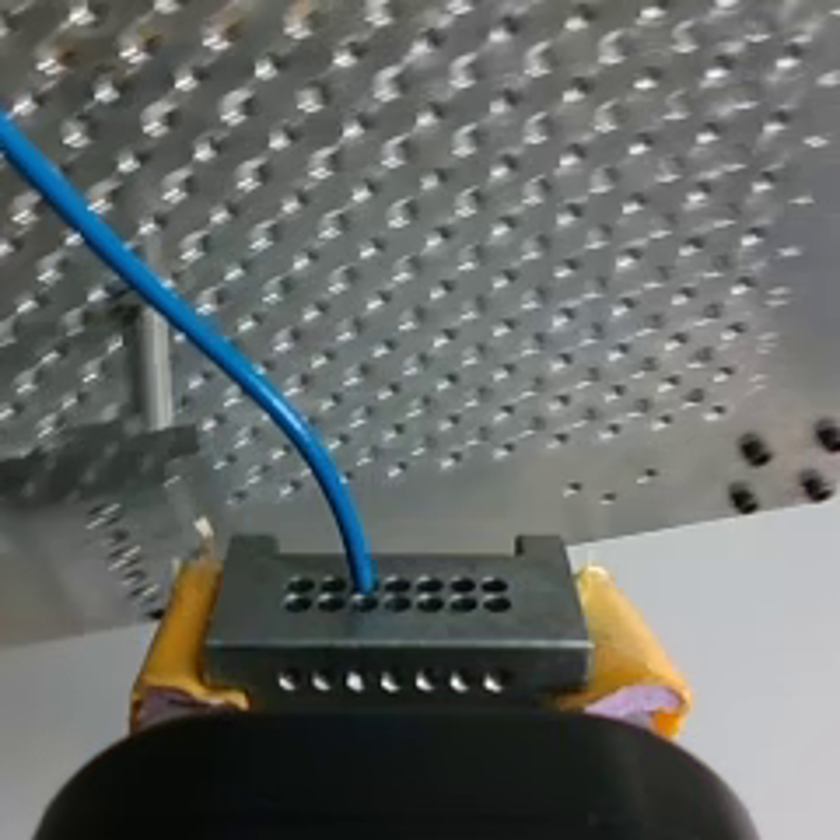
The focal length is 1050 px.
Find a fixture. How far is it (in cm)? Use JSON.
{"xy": [89, 470], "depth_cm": 35.7}
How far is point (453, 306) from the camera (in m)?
0.331
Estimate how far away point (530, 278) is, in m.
0.329
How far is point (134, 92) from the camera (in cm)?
26.4
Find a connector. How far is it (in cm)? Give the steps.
Pixel: (397, 617)
Opposite edges: (208, 623), (586, 623)
Apparent size = 586 - 208 = 378 px
True size ~ 4.1 cm
Distance = focal length * true size / apparent size = 1050 * 4.1 / 378 = 11.4 cm
